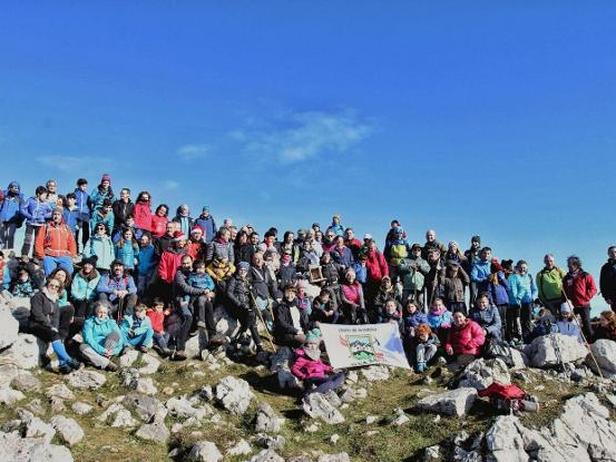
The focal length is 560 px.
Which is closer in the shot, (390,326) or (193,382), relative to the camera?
(193,382)

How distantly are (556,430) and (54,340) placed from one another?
38.5ft

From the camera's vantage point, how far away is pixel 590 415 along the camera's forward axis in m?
12.8

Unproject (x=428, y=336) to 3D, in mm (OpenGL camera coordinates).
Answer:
(3563, -3139, -16540)

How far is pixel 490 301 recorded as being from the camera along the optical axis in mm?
18207

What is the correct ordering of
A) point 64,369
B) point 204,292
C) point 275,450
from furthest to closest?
1. point 204,292
2. point 64,369
3. point 275,450

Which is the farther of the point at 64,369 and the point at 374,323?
the point at 374,323

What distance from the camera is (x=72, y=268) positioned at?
1720 centimetres

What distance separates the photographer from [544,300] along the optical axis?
19436 mm

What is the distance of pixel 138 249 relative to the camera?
18174 millimetres

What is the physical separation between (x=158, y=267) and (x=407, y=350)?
7.96 meters

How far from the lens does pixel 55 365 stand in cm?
1333

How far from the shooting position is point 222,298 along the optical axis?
655 inches

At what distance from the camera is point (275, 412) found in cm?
1298

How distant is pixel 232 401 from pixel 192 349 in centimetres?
339

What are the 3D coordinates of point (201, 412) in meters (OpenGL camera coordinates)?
(-2.33, -3.96, -12.11)

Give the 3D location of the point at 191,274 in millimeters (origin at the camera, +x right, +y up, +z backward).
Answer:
(-3422, -1273, -16244)

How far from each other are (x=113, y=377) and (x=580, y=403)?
434 inches

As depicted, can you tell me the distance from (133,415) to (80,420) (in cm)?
103

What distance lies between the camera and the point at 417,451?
37.7ft

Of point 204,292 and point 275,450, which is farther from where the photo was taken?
point 204,292

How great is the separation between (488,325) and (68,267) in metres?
12.9

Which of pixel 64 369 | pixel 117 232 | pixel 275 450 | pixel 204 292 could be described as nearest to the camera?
pixel 275 450
